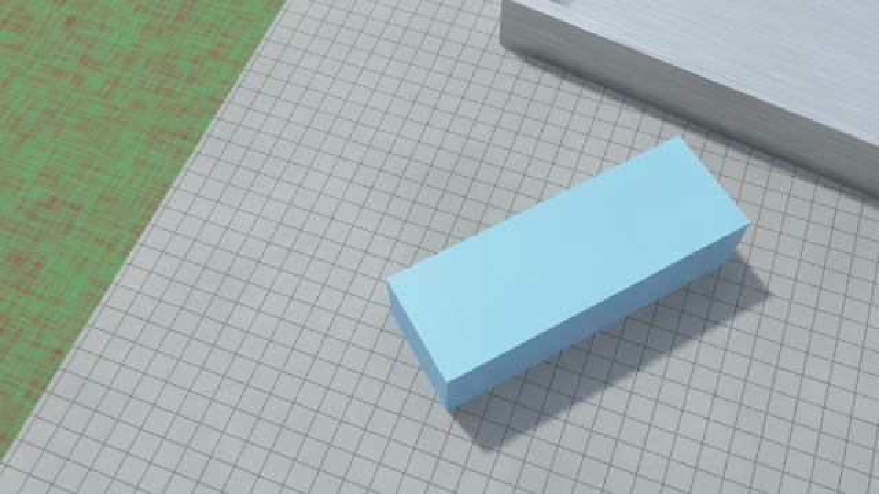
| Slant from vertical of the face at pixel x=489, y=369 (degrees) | 0° |
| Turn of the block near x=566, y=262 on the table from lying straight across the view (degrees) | 29° |
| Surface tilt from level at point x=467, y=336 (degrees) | 0° |
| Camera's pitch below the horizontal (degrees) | 62° |
